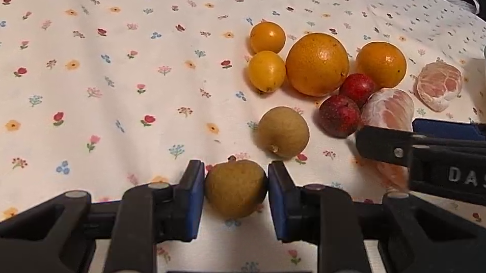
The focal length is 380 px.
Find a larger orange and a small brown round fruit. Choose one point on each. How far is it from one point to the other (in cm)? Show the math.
Larger orange: pixel (317, 62), depth ≈ 23.2 cm
Small brown round fruit: pixel (282, 134), depth ≈ 19.4 cm
Offset in the image plane ≈ 4.6 cm
Depth offset = 23.2 - 19.4 = 3.8 cm
Distance = sqrt(offset in the image plane^2 + depth offset^2) = sqrt(4.6^2 + 3.8^2) = 6.0 cm
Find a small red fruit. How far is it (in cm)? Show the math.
Pixel: (339, 115)
Opposite edges: (339, 94), (339, 137)
Size in the image = 137 - 94 = 43 px
Real size ≈ 2.6 cm
Depth = focal length * real size / size in the image = 380 * 2.6 / 43 = 23.0 cm
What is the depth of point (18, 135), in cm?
16.5
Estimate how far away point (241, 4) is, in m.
0.317
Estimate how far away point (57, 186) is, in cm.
15.2
